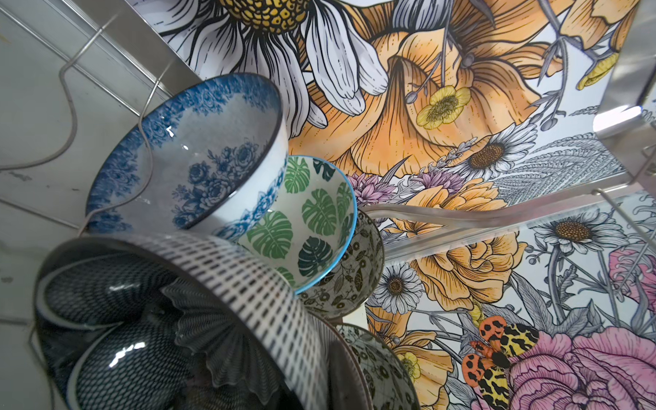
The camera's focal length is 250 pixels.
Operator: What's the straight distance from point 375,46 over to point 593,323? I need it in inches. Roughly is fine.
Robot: The segment joining point 375,46 and point 593,323 has a length of 22 inches.
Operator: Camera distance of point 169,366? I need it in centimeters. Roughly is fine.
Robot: Point 169,366 has a depth from the camera of 11 centimeters.
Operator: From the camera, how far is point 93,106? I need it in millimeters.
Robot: The estimated depth of point 93,106 from the camera is 137 millimeters.
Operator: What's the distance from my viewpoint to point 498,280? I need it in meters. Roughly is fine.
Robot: Point 498,280 is at a depth of 0.52 meters.
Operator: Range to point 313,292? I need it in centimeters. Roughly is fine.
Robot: The camera is separated from point 313,292 by 26 centimeters.
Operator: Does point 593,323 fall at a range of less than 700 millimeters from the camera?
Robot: Yes
